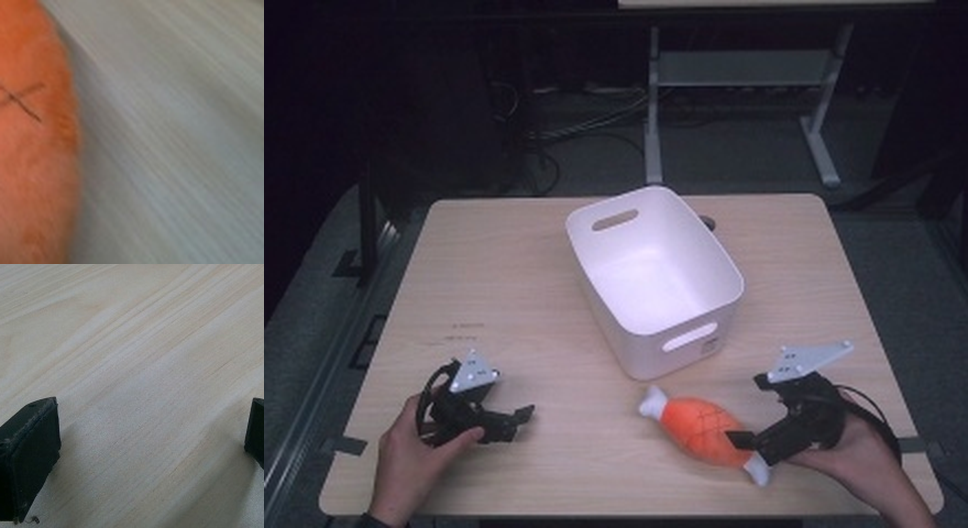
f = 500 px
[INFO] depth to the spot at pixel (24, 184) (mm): 122
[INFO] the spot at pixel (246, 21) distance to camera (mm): 198
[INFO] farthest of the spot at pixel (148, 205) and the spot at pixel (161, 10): spot at pixel (161, 10)
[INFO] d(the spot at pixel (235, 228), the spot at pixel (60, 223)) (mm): 64
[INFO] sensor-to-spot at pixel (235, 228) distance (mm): 169
